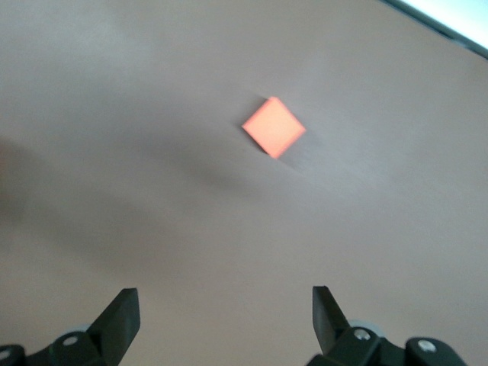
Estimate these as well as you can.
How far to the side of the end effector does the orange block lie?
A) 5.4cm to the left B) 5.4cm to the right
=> B) 5.4cm to the right
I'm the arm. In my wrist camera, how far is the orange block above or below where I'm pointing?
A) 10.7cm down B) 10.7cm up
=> B) 10.7cm up
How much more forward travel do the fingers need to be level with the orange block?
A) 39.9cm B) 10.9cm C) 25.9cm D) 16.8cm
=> C) 25.9cm
